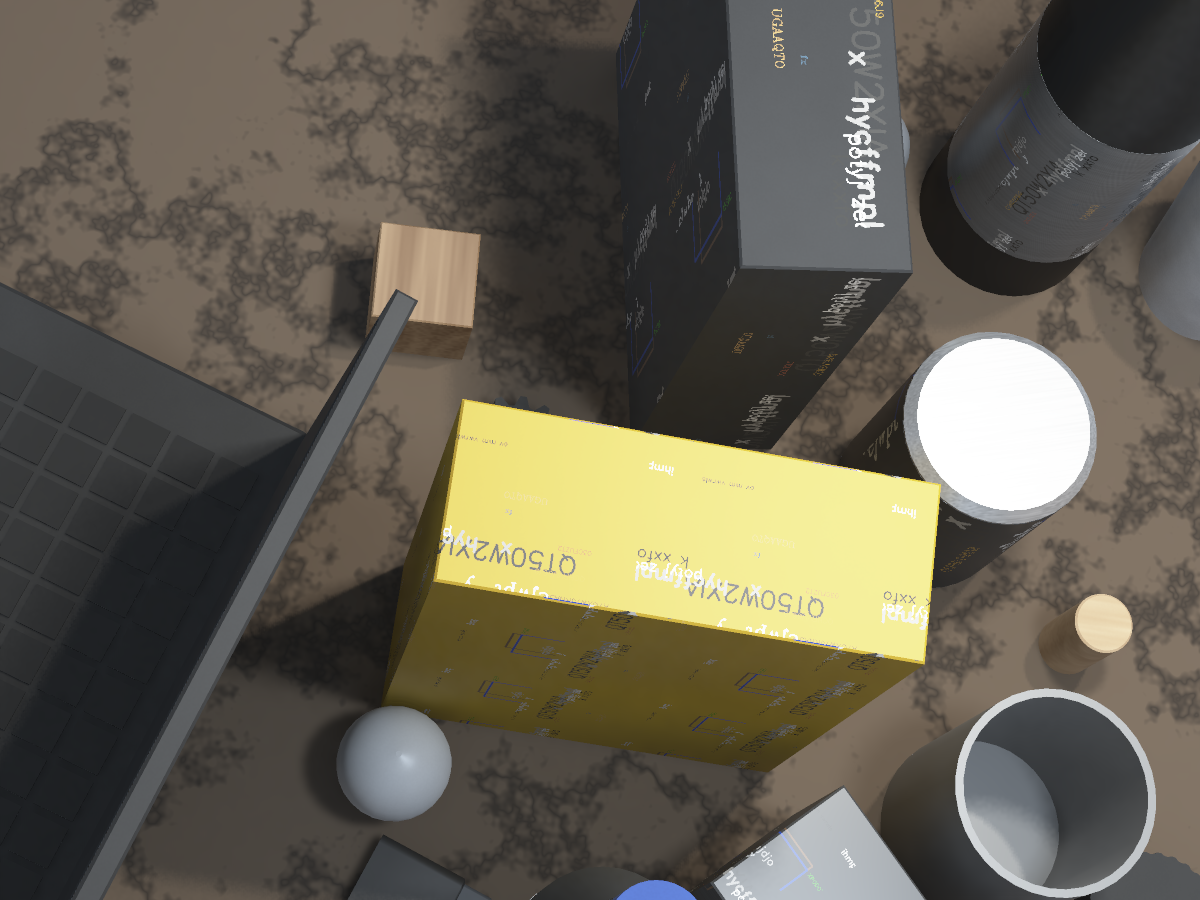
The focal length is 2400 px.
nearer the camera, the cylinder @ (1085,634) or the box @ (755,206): The box
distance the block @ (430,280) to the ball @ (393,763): 190mm
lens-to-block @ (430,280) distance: 932mm
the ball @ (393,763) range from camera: 873mm
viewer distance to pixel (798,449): 979mm
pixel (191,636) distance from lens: 905mm
